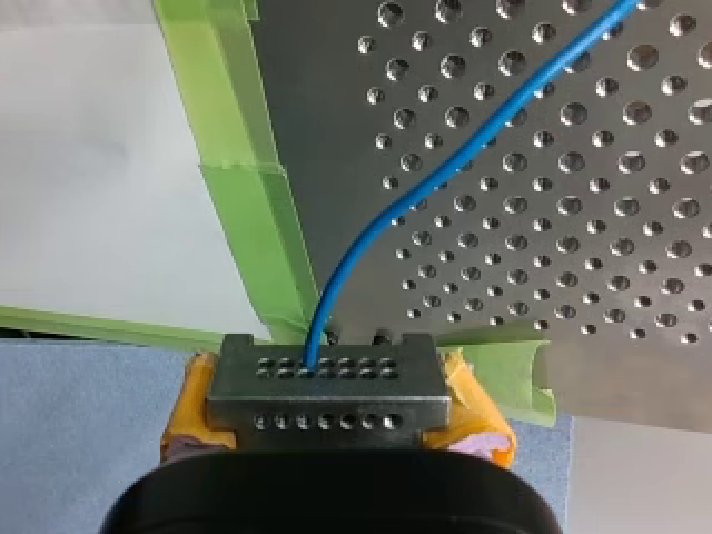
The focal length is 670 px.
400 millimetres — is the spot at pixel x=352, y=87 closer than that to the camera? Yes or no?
Yes
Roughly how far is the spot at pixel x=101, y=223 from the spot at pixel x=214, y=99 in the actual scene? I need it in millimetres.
127 millimetres
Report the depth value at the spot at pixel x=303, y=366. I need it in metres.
0.119 metres
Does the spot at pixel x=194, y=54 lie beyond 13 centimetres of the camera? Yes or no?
Yes
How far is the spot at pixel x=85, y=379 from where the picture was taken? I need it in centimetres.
47.8 centimetres
